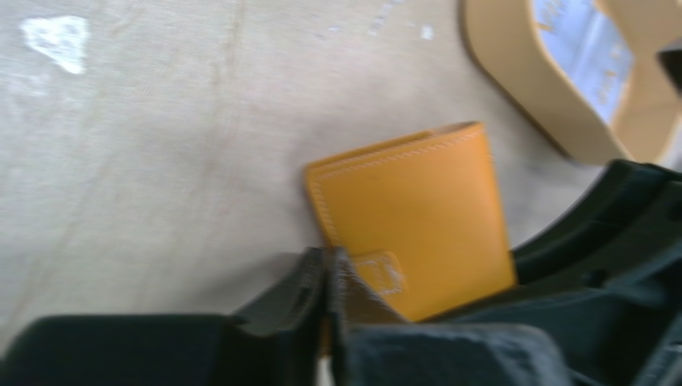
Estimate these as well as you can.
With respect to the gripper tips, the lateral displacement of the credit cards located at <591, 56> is 173mm right.
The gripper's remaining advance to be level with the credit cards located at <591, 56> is 143mm.
